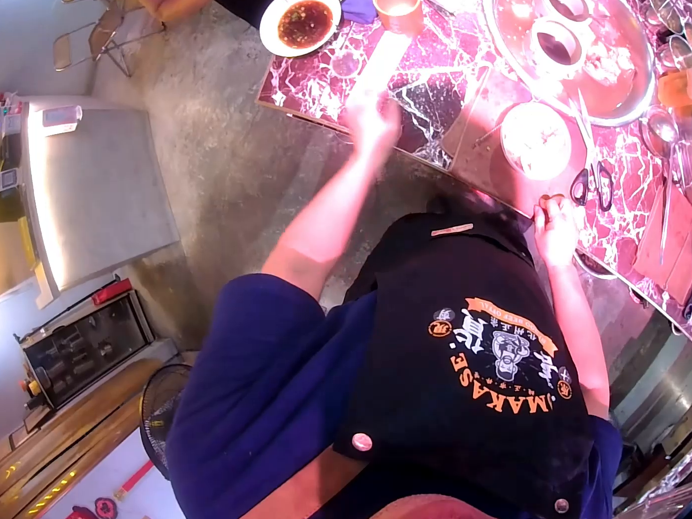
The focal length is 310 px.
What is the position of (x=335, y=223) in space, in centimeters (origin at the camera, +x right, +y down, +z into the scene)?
(-1.5, -5.1, 43.8)

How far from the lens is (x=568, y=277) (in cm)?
41.7

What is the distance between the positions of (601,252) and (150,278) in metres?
2.734

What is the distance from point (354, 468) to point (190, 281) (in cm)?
206.6

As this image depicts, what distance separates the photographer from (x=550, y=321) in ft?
0.941

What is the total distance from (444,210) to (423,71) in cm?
86.3

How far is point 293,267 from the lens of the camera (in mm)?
398

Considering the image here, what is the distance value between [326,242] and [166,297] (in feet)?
7.138

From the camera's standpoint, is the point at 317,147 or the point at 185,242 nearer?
the point at 317,147

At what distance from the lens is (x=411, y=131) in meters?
0.539

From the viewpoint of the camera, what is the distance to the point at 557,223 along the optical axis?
445mm

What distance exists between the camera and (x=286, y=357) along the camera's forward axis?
23.2cm

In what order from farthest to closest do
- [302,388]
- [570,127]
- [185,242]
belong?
1. [185,242]
2. [570,127]
3. [302,388]

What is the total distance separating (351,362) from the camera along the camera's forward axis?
9.10 inches

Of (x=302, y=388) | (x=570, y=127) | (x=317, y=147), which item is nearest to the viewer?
(x=302, y=388)

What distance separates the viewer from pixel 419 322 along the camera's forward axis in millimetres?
268

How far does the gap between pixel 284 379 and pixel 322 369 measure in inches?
1.19

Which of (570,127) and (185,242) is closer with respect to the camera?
(570,127)

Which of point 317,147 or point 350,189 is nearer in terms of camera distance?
point 350,189

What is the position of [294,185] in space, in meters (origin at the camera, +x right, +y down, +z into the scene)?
(-0.263, -0.377, 1.515)

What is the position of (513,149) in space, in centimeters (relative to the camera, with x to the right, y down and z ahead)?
(29.2, -19.2, 45.2)

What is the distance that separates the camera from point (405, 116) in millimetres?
534

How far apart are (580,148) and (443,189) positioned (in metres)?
0.883
